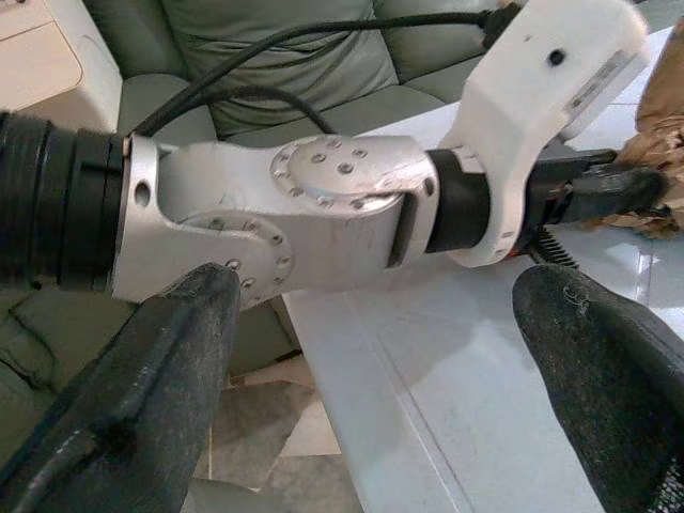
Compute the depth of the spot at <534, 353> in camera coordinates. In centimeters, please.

Around 9 cm

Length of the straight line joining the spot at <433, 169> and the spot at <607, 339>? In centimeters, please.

Around 10 cm

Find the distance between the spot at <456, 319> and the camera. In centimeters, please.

Around 20 cm

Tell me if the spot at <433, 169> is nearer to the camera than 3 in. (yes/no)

No

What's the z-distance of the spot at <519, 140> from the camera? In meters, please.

Around 0.15 m

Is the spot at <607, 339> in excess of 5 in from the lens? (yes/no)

No

